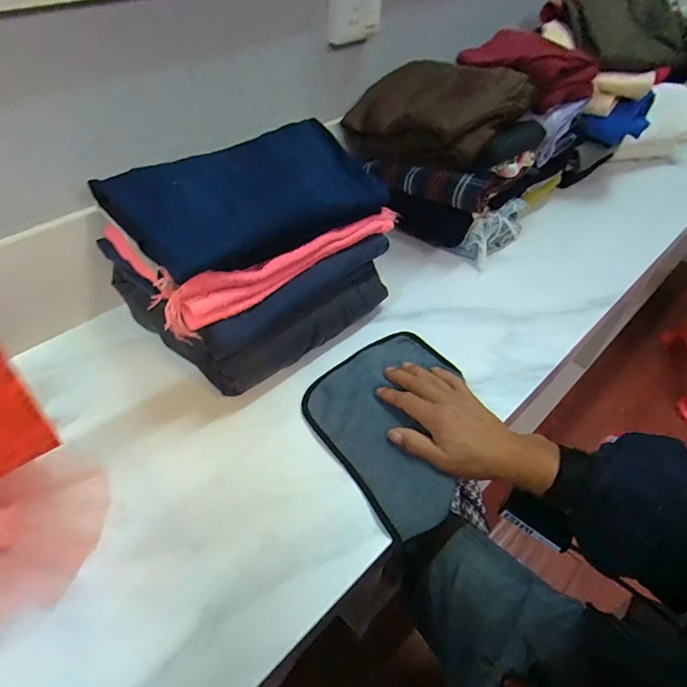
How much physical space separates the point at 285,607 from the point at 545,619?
0.36 metres

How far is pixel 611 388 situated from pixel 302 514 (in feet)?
4.61

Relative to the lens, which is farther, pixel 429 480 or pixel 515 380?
pixel 515 380

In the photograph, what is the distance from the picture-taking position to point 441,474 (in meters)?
0.45

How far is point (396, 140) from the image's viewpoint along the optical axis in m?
0.68

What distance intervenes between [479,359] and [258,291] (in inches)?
11.81

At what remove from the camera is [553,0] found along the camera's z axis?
2.755ft

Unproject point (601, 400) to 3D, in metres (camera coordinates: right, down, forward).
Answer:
(0.876, 0.193, 1.476)

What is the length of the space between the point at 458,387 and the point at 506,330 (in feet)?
0.52

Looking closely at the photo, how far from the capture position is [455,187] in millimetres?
645

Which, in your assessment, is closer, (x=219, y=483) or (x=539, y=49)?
(x=219, y=483)

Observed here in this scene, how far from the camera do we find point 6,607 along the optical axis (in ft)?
1.21

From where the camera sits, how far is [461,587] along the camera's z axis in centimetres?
60.5

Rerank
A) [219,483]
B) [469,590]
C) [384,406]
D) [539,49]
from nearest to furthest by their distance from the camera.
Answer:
[219,483] < [384,406] < [469,590] < [539,49]

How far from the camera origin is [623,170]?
0.94 m

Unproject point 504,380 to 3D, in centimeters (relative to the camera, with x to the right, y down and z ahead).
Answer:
(20.5, 4.7, 55.3)

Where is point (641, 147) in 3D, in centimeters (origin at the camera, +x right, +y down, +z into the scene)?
(60.3, -39.7, 87.9)

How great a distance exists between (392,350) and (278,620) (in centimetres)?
32.6

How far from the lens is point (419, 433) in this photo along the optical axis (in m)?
0.47

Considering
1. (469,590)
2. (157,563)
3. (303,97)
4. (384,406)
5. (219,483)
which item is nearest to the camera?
(157,563)

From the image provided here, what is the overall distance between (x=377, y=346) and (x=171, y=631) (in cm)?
37.1

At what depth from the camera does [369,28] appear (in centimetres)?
65.7
